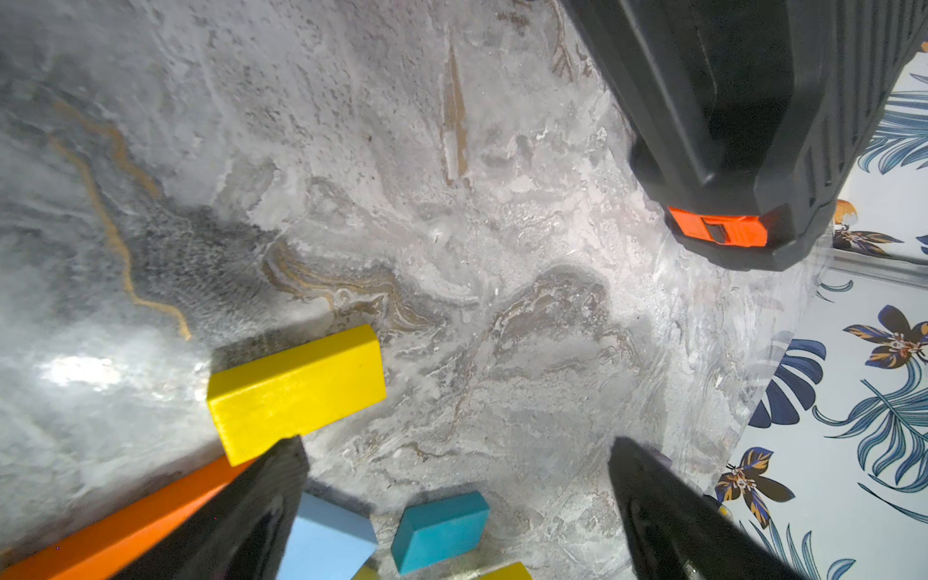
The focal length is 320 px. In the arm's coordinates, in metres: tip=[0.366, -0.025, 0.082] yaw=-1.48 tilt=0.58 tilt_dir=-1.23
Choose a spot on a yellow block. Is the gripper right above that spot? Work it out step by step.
Yellow block: pixel (272, 399)
Spot straight below the gripper: (387, 362)
Offset right in the image ~ -0.044 m
Offset up in the image ~ 0.000 m
Image right, in the arm's axes = (cos(yaw), sin(yaw)) = (cos(-1.48), sin(-1.48)) = (0.091, -0.996)
Image up, in the arm's axes = (-sin(yaw), cos(yaw)) = (0.996, 0.091)
Move = offset right * image right + offset up * image up = -0.044 * (0.091, -0.996) + 0.000 * (0.996, 0.091) = (-0.004, 0.044) m
Target = tip + move = (0.366, -0.025) + (-0.004, 0.044) = (0.362, 0.019) m
Length of the move = sqrt((-0.004)**2 + 0.044**2) = 0.044 m
Lined up (within 0.02 m)? 0.044 >= 0.02, so no
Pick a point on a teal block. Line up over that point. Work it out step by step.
Teal block: pixel (440, 530)
Spot straight below the gripper: (387, 362)
Offset right in the image ~ 0.025 m
Offset up in the image ~ -0.120 m
Image right, in the arm's axes = (cos(yaw), sin(yaw)) = (cos(-1.48), sin(-1.48)) = (0.091, -0.996)
Image up, in the arm's axes = (-sin(yaw), cos(yaw)) = (0.996, 0.091)
Move = offset right * image right + offset up * image up = 0.025 * (0.091, -0.996) + (-0.120) * (0.996, 0.091) = (-0.117, -0.036) m
Target = tip + move = (0.366, -0.025) + (-0.117, -0.036) = (0.249, -0.061) m
Length of the move = sqrt((-0.117)**2 + (-0.036)**2) = 0.122 m
Lined up already (within 0.02 m)? 0.122 >= 0.02, so no
